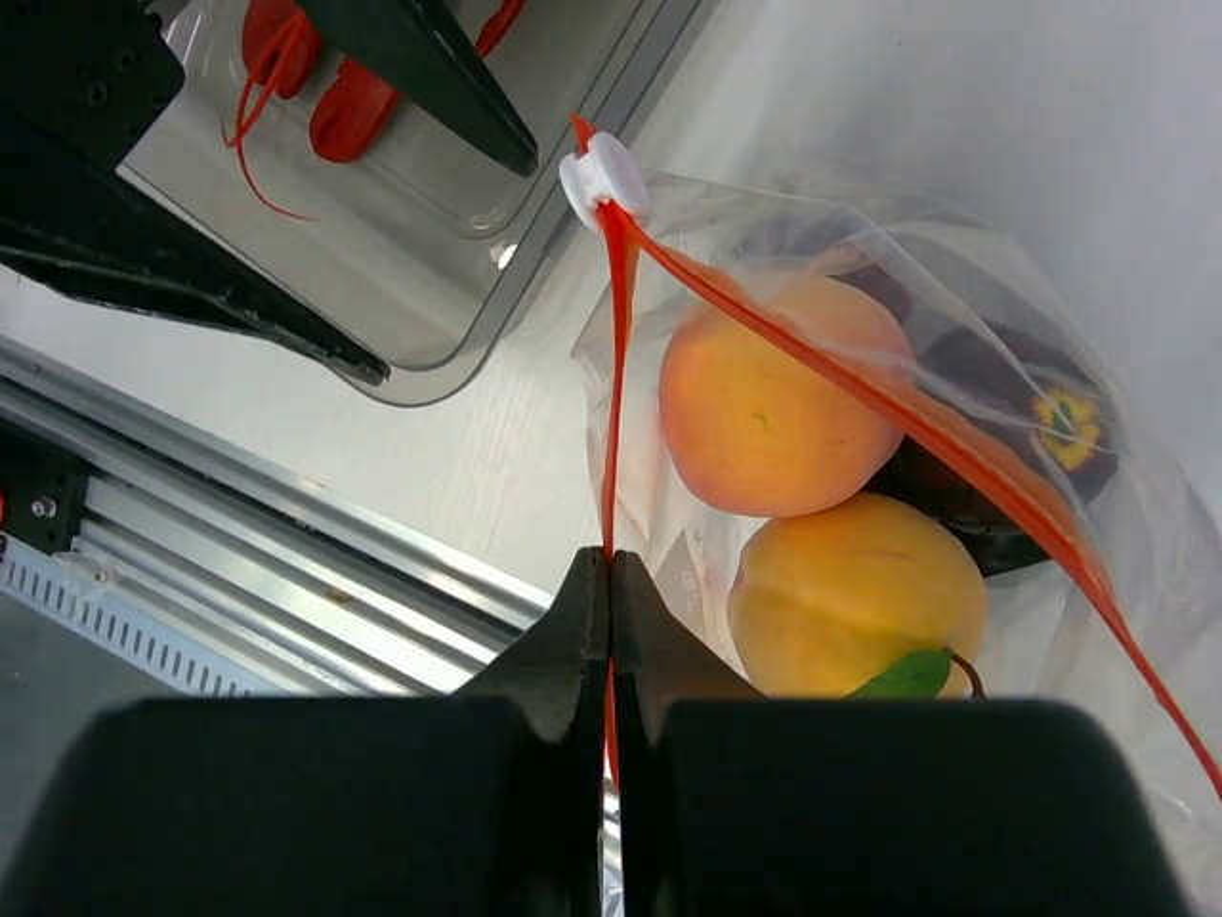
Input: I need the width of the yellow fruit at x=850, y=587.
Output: roughly 5.0 cm
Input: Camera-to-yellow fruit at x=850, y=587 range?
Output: roughly 22.1 cm
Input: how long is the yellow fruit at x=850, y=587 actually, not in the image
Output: roughly 7.7 cm
